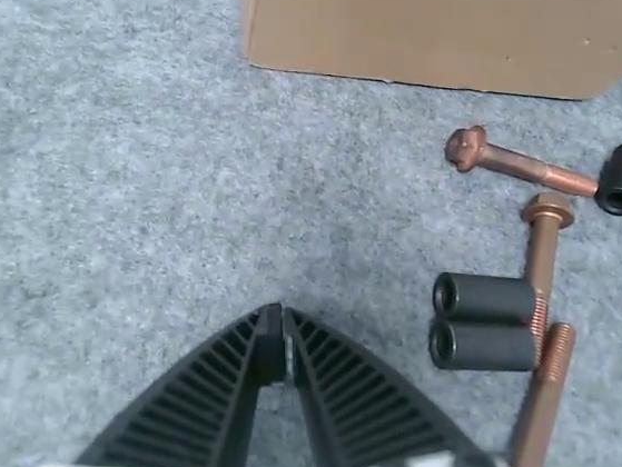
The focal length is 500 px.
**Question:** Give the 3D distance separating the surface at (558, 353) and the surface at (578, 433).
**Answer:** ~3.0cm

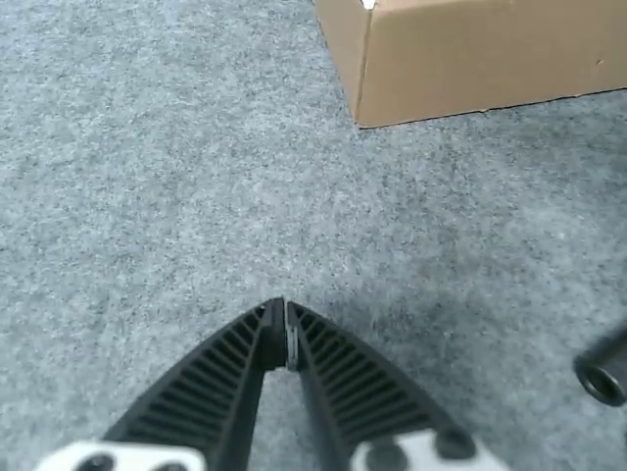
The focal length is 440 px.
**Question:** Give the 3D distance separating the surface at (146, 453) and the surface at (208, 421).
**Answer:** ~1.4cm

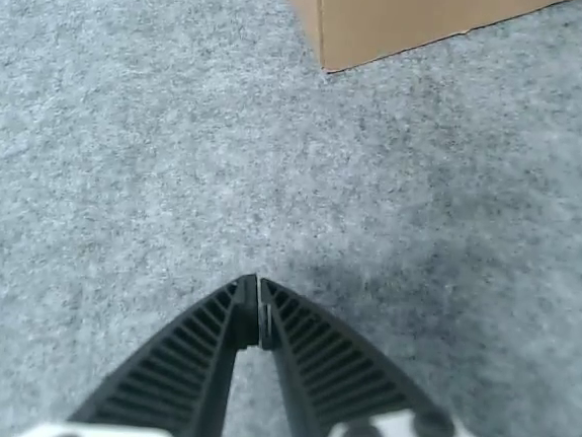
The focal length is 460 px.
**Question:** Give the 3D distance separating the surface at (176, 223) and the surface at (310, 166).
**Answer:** ~5.9cm

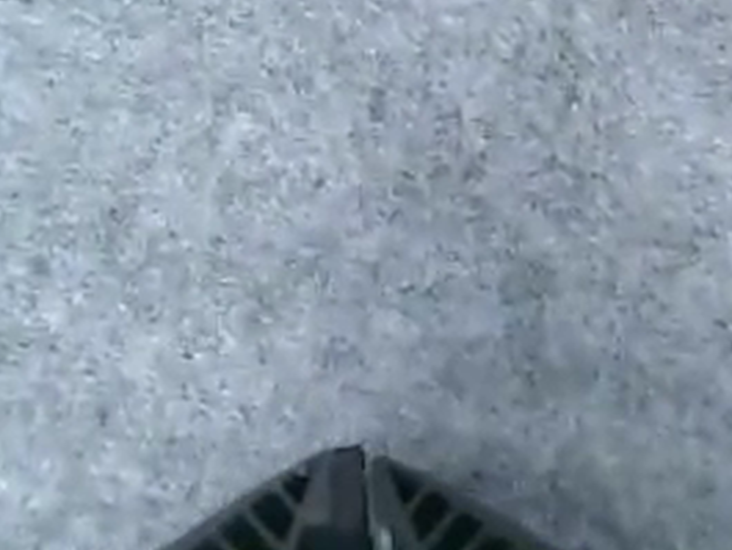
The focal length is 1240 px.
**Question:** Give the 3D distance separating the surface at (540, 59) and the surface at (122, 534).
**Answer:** ~10.6cm

